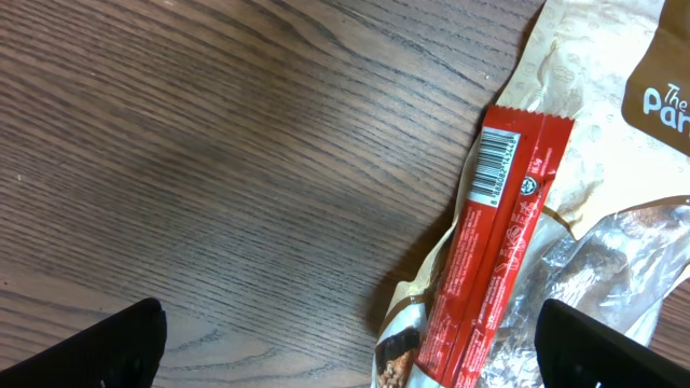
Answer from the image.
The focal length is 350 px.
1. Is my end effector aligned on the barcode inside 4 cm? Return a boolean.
False
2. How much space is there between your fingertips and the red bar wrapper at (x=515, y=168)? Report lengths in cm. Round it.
10
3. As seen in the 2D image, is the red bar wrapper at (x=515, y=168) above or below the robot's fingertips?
Above
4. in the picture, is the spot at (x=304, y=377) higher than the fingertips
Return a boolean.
False
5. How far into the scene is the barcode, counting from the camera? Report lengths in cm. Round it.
15
